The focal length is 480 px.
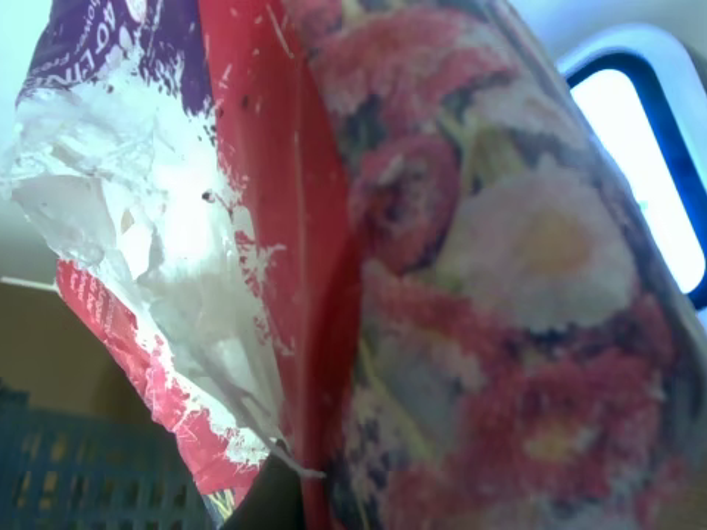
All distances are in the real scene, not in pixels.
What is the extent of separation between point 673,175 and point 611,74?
0.04 metres

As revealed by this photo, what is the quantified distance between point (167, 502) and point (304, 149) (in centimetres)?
47.2

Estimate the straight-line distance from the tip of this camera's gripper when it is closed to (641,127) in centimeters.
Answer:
13.0

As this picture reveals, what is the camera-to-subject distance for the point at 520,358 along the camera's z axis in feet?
0.21

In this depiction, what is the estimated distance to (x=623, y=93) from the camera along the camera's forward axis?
15.2 cm

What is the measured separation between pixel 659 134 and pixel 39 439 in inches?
19.53

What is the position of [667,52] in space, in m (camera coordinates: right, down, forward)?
(0.093, -0.063, 0.143)

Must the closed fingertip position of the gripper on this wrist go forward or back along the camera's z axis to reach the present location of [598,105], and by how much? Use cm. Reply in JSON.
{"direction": "forward", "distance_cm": 6.3}

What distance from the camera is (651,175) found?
0.15 metres

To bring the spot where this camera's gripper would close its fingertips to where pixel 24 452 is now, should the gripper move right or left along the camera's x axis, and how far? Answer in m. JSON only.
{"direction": "left", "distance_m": 0.282}

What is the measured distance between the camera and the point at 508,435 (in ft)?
0.20

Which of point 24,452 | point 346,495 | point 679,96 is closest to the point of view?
point 346,495

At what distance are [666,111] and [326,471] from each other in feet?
0.47

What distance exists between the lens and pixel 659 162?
144 mm

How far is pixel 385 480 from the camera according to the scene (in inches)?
2.53

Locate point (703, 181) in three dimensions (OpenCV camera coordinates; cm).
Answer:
(9.8, -2.3, 13.7)

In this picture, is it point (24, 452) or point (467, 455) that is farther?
point (24, 452)

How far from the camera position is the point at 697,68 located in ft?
0.46

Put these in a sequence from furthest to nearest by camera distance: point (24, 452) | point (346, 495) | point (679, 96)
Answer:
point (24, 452)
point (679, 96)
point (346, 495)

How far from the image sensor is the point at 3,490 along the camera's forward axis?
37.9 cm

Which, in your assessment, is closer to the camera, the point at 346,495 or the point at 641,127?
the point at 346,495

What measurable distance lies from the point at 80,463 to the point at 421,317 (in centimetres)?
47.3

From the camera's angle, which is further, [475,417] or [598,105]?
[598,105]

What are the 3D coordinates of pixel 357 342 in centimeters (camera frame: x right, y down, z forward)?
(0.0, 1.1, 6.9)

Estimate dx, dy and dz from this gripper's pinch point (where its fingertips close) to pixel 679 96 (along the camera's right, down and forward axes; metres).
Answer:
(0.098, -0.083, 0.046)

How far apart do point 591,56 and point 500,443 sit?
0.480 feet

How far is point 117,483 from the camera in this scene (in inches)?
16.96
